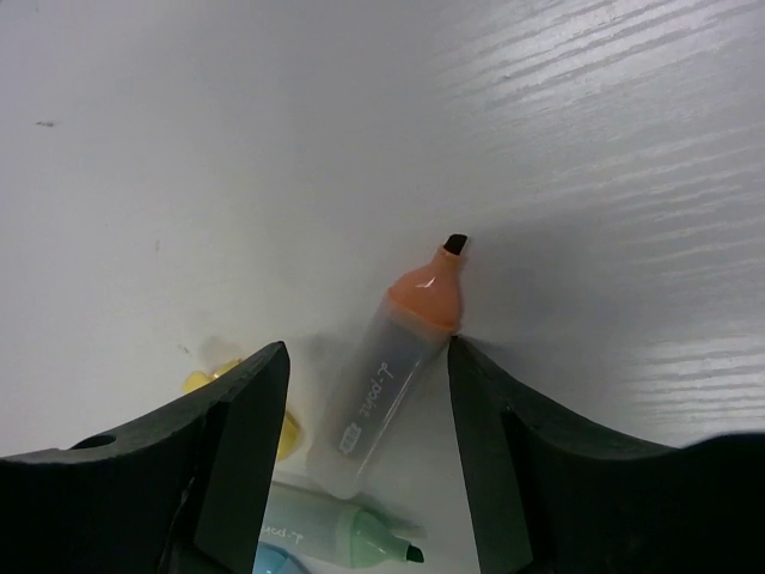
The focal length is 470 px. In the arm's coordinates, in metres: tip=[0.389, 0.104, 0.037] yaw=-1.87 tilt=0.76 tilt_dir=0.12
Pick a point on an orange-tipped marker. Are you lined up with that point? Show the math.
Orange-tipped marker: at (395, 372)
Going straight down, the gripper lands at: (380, 342)
Offset right in the picture ≈ 0.005 m
Offset up in the picture ≈ -0.010 m
Picture right, in the arm's axes = (cos(yaw), sin(yaw)) = (cos(-1.87), sin(-1.87)) = (-0.295, -0.956)
Picture up, in the arm's axes = (-sin(yaw), cos(yaw)) = (0.956, -0.295)
Move = offset right · picture right + offset up · picture up = 0.005 · (-0.295, -0.956) + (-0.010) · (0.956, -0.295) = (-0.011, -0.002) m
Goal = tip + move = (0.389, 0.104) + (-0.011, -0.002) = (0.378, 0.102) m
Distance to move = √((-0.011)² + (-0.002)²) = 0.011 m
Lined up (within 0.02 m)? 0.011 < 0.02, so yes
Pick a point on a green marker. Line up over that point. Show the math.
Green marker: at (348, 531)
Going straight down, the gripper lands at: (380, 342)
Offset right in the picture ≈ -0.012 m
Offset up in the picture ≈ -0.072 m
Picture right, in the arm's axes = (cos(yaw), sin(yaw)) = (cos(-1.87), sin(-1.87)) = (-0.295, -0.956)
Picture up, in the arm's axes = (-sin(yaw), cos(yaw)) = (0.956, -0.295)
Move = offset right · picture right + offset up · picture up = -0.012 · (-0.295, -0.956) + (-0.072) · (0.956, -0.295) = (-0.065, 0.033) m
Goal = tip + move = (0.389, 0.104) + (-0.065, 0.033) = (0.324, 0.137) m
Distance to move = √((-0.065)² + 0.033²) = 0.073 m
Already lined up (within 0.02 m)? 0.073 ≥ 0.02, so no
